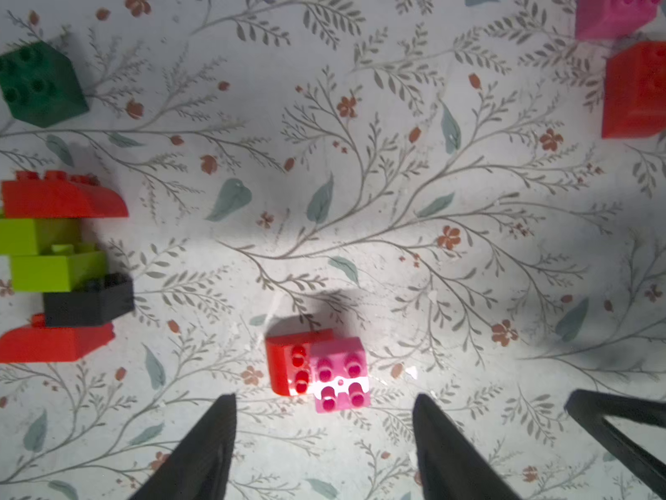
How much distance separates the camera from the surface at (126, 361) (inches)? About 7.3 inches.
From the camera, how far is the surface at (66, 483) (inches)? About 7.4 inches.
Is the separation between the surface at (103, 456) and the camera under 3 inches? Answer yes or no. No.
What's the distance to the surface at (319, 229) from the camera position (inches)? About 7.4 inches.
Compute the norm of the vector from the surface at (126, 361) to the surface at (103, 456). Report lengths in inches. About 2.7 inches.
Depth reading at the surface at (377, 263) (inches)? About 7.6 inches.
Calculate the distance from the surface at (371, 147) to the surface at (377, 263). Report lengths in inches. About 2.8 inches.
